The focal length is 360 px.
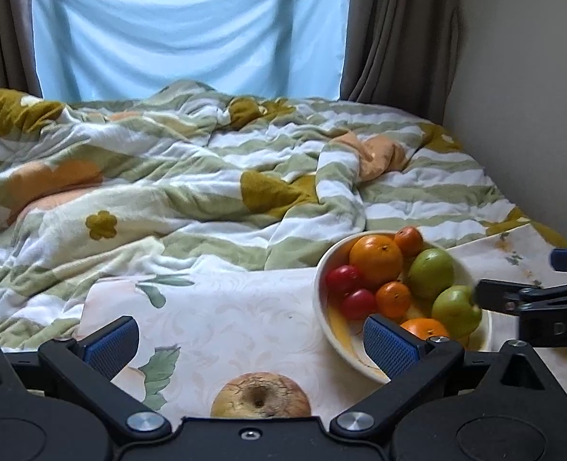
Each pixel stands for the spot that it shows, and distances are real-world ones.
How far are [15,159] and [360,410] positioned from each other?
99.0 centimetres

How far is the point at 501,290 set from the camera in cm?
17.1

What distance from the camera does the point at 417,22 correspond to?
1184 millimetres

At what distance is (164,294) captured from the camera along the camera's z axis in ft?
1.147

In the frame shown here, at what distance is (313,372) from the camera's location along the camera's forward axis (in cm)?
30.1

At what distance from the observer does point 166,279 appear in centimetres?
37.3

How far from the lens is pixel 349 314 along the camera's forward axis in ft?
1.093

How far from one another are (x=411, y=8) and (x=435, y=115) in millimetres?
469

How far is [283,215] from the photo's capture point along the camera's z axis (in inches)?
28.40

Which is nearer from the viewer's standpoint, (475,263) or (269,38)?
(475,263)

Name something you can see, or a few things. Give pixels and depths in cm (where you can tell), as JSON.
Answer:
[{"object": "wall", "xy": [546, 48]}, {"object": "wrinkled yellow-brown apple", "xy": [260, 396], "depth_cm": 22.7}, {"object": "bowl", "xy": [321, 315], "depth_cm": 30.8}, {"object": "cloth", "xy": [231, 315], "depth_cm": 34.0}]

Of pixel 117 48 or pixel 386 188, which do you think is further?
pixel 117 48

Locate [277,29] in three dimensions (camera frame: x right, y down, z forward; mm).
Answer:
(-8, -823, 1300)

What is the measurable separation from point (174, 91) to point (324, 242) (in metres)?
0.865

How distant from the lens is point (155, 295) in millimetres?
347

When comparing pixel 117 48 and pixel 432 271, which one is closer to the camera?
pixel 432 271

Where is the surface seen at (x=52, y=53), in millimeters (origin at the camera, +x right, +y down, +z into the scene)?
(-931, -745, 1106)

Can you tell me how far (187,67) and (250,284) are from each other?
1239mm
